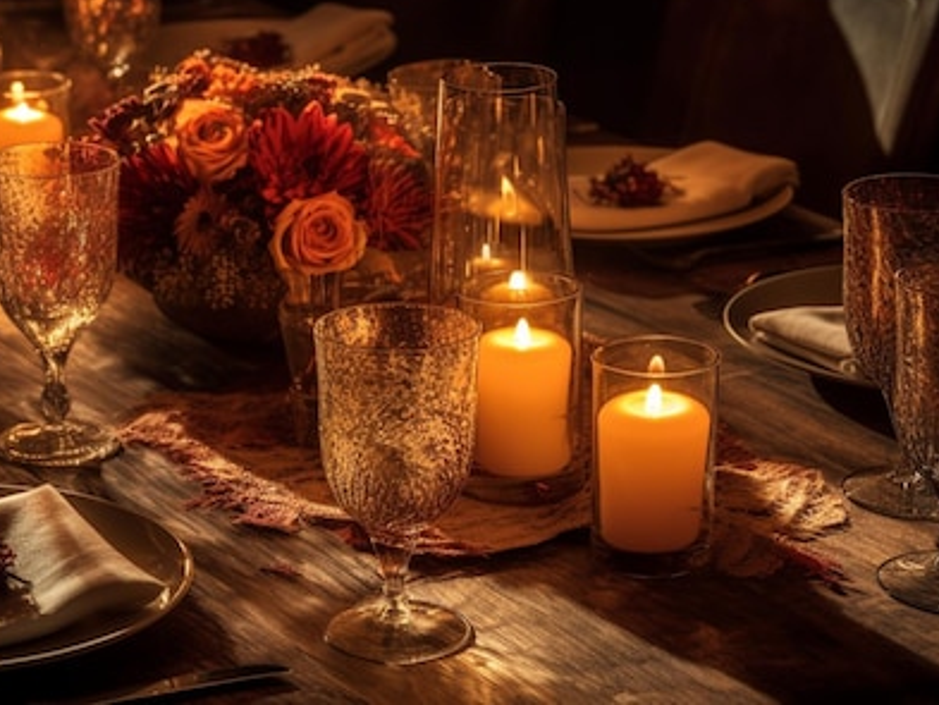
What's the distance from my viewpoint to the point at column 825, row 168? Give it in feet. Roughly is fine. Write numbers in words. eight feet
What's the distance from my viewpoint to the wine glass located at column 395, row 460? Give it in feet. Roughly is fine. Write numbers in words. five feet
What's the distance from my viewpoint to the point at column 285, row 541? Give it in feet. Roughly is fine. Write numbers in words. six feet
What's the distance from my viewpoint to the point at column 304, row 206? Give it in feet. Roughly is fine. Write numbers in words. six feet
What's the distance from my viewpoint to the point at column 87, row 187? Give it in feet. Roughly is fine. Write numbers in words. six feet
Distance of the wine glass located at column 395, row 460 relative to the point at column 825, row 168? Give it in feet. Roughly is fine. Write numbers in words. three feet
